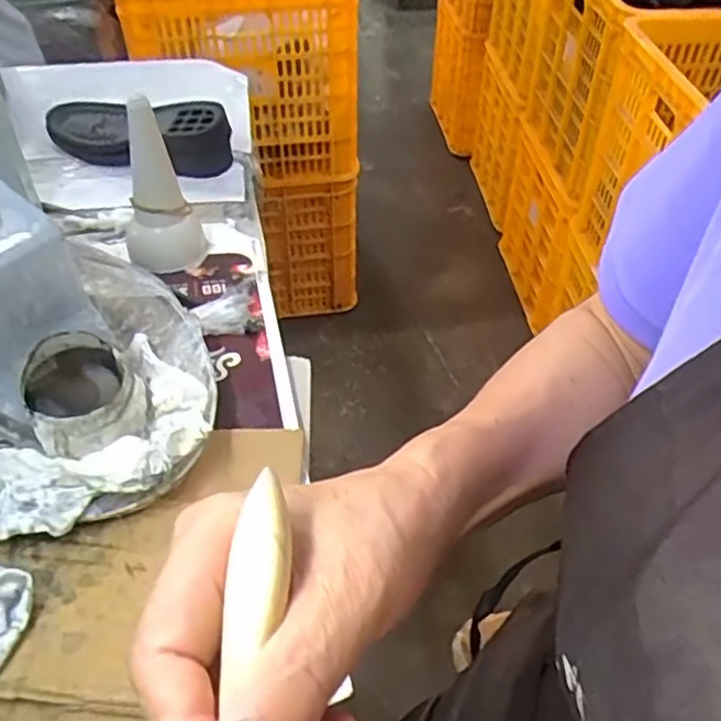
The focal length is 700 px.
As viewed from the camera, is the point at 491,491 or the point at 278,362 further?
the point at 278,362

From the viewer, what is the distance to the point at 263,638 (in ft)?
0.592

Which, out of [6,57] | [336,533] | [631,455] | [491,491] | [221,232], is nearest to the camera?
[336,533]

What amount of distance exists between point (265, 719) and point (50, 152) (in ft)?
2.454

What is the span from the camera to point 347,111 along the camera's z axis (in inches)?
52.89

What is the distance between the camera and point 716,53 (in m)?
1.132

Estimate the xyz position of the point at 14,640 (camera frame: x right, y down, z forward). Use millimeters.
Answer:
(-181, 146, 366)

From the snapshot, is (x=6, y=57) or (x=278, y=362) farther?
(x=6, y=57)

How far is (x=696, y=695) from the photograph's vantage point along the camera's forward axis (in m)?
0.175

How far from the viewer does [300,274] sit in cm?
163.9

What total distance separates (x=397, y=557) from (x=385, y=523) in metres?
0.011

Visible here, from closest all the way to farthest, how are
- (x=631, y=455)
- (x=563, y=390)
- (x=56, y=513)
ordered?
1. (x=631, y=455)
2. (x=563, y=390)
3. (x=56, y=513)

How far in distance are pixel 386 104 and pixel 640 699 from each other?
223.3cm

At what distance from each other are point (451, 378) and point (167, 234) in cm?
109.1

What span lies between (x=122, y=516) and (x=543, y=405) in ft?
0.865

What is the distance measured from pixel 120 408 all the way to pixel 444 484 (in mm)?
271

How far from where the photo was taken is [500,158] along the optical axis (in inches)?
73.96

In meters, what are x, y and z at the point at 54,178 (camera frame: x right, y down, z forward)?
(-0.323, -0.192, 0.737)

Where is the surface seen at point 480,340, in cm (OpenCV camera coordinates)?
(29.5, -5.0, 171.4)

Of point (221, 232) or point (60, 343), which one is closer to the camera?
point (60, 343)

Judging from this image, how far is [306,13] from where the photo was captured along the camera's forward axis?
1210mm

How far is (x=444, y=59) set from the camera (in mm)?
2148

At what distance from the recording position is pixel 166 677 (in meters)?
0.177
